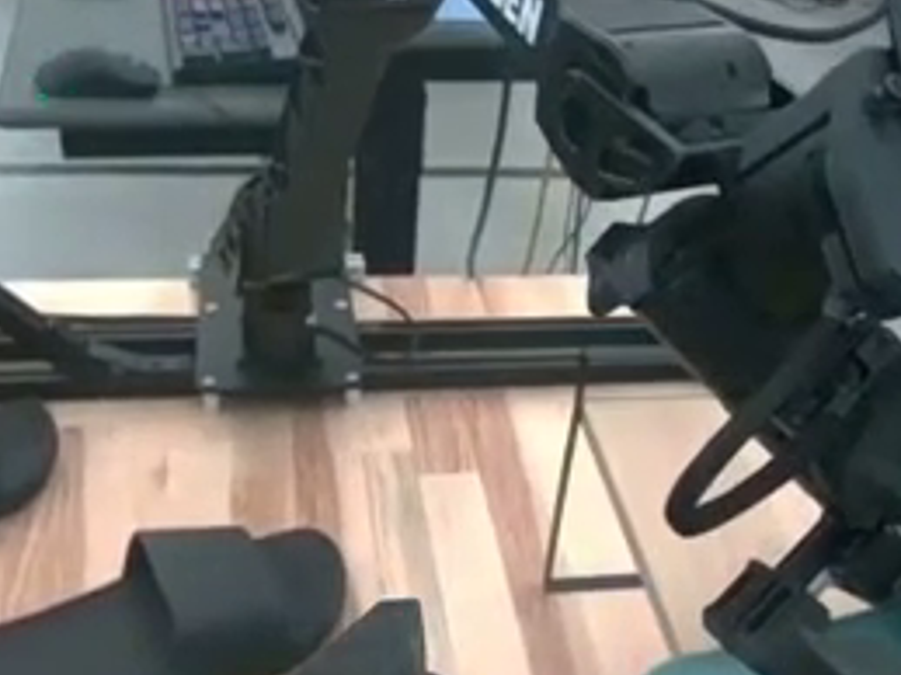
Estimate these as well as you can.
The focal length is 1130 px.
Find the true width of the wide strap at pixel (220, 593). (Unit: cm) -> I'd say 7.0 cm.
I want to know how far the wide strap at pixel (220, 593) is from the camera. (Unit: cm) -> Somewhere near 63.1 cm.
